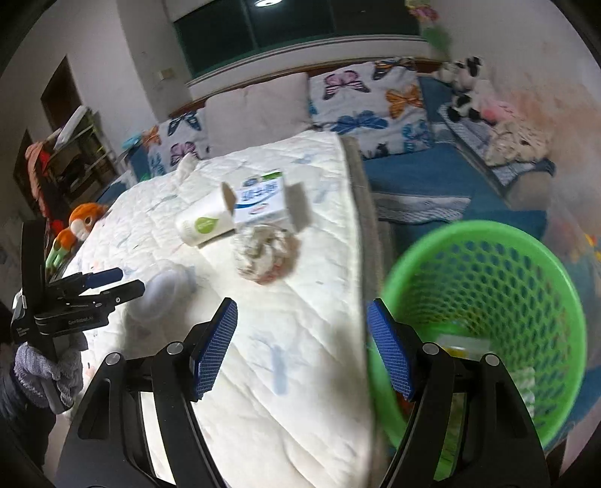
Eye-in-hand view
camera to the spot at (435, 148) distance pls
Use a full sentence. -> The spot at (435, 148) is at a depth of 945 millimetres.
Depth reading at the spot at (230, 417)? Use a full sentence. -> The range from the camera to the spot at (230, 417) is 144 millimetres.
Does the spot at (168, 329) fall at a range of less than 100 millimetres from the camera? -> no
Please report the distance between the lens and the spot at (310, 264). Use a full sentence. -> From the viewpoint of this photo, the spot at (310, 264) is 239 millimetres away.
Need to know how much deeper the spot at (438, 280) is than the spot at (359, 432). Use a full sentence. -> From the camera, the spot at (438, 280) is more distant than the spot at (359, 432) by 138 millimetres.
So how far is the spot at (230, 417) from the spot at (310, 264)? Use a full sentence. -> The direct distance between the spot at (230, 417) and the spot at (310, 264) works out to 169 millimetres.
